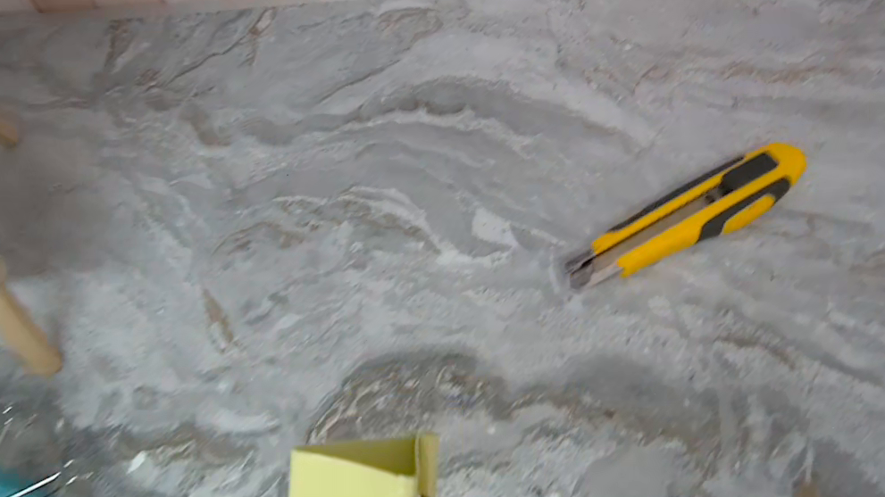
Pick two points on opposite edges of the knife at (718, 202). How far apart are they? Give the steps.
True size ≈ 15.6 cm
Opposite edges: (568, 282), (805, 157)
Apparent size = √((805 − 568)² + (282 − 157)²) = 268 px
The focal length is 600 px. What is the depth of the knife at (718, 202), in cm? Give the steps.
Depth = focal length × true size / apparent size = 600 × 15.6 / 268 = 34.9 cm
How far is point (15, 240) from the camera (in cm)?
45.6
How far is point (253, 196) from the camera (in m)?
0.435
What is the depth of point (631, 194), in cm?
38.4
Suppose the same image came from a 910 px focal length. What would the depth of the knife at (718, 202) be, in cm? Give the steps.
Depth = focal length × true size / apparent size = 910 × 15.6 / 268 = 53.0 cm
